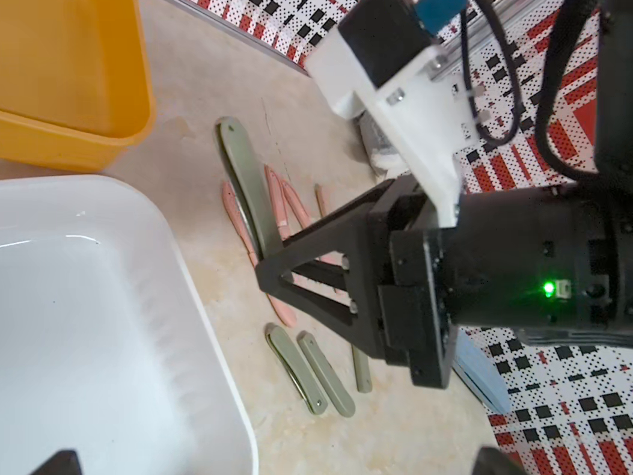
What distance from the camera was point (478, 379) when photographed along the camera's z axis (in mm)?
679

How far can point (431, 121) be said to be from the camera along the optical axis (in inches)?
6.81

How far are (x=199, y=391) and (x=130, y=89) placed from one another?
0.850 feet

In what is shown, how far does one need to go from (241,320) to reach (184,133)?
20.8cm

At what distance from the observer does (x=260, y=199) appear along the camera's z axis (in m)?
0.22

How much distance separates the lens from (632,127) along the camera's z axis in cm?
12.5

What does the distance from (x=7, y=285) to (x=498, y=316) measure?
297 mm

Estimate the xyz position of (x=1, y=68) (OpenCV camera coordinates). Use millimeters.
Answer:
(-264, -133, 312)

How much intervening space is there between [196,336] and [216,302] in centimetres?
9.3

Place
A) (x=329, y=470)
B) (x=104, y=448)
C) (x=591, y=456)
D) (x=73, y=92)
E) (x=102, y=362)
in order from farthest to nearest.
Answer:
(x=591, y=456)
(x=329, y=470)
(x=73, y=92)
(x=102, y=362)
(x=104, y=448)

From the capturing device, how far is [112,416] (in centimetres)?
27.6

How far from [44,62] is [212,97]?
0.661ft

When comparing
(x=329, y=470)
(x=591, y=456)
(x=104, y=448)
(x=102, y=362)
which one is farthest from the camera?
(x=591, y=456)

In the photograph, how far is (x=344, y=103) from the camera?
0.17m

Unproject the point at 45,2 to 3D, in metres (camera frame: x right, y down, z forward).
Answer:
(-0.265, -0.214, 0.369)

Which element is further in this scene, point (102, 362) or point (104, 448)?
point (102, 362)

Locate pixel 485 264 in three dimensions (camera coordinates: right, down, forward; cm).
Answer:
(6.5, 1.0, 16.7)

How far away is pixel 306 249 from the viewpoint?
0.19 meters

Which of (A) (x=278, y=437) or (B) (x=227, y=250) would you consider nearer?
(A) (x=278, y=437)

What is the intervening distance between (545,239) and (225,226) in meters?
0.34

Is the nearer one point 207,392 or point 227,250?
point 207,392

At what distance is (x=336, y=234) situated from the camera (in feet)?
0.59

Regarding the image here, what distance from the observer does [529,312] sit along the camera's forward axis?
166 mm
